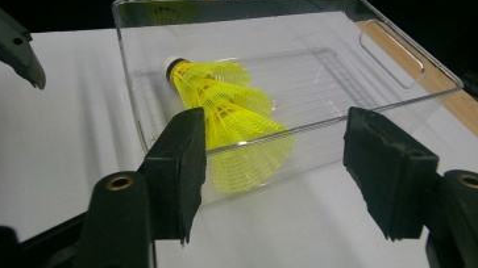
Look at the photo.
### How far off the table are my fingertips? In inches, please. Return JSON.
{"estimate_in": 4.6}

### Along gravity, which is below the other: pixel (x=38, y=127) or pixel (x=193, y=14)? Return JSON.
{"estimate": "pixel (x=38, y=127)"}

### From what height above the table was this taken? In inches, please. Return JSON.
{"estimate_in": 8.0}

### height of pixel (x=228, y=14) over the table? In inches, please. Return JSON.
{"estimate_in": 2.1}

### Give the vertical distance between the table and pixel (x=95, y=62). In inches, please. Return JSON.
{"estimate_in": 0.0}

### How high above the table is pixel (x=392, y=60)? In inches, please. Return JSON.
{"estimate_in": 1.7}

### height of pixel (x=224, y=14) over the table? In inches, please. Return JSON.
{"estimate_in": 2.2}

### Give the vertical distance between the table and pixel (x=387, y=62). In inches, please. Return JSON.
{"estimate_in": 1.4}

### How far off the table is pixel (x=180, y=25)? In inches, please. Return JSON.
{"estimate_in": 1.8}

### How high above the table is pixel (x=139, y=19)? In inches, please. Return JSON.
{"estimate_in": 2.3}

